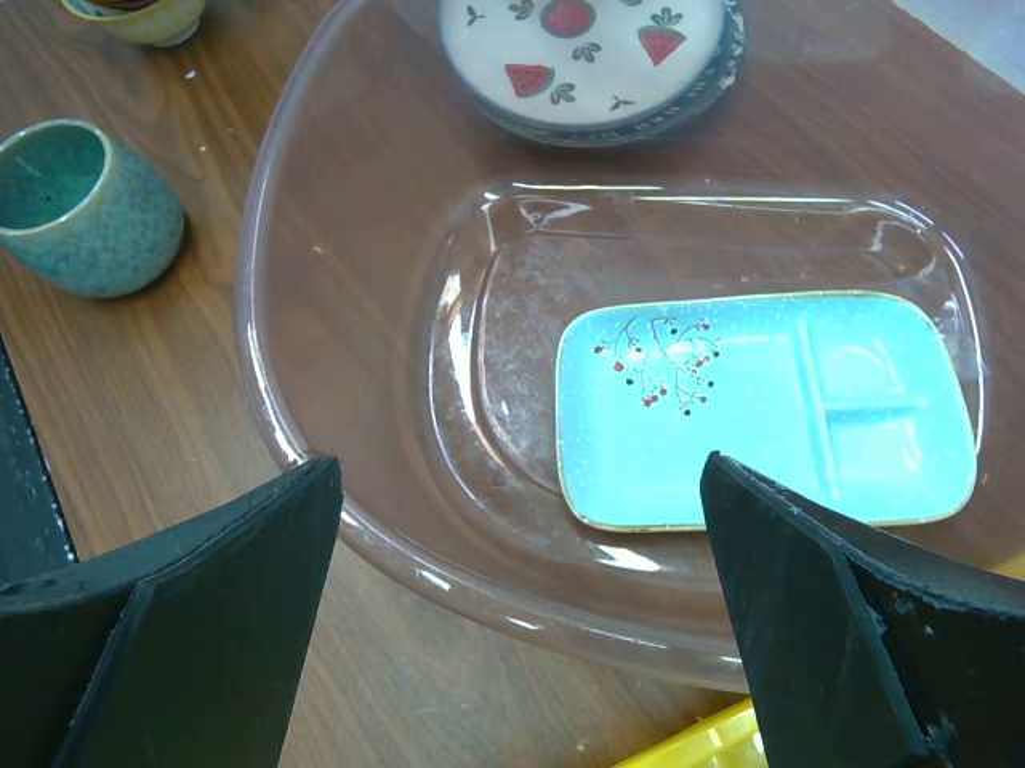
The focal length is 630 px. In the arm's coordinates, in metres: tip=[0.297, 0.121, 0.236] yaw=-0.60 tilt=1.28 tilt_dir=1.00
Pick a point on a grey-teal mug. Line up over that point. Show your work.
Grey-teal mug: at (90, 216)
Where the gripper would land: (563, 578)
Offset right in the picture ≈ -0.282 m
Offset up in the picture ≈ 0.208 m
Picture right, in the arm's axes = (cos(yaw), sin(yaw)) = (cos(-0.60), sin(-0.60)) = (0.825, -0.565)
Picture up, in the arm's axes = (-sin(yaw), cos(yaw)) = (0.565, 0.825)
Move = offset right × picture right + offset up × picture up = -0.282 × (0.825, -0.565) + 0.208 × (0.565, 0.825) = (-0.115, 0.331) m
New position = tip + move = (0.297, 0.121) + (-0.115, 0.331) = (0.182, 0.452) m
Length of the move = √((-0.115)² + 0.331²) = 0.350 m
Lined up to begin with (within 0.02 m)? 0.350 ≥ 0.02, so no
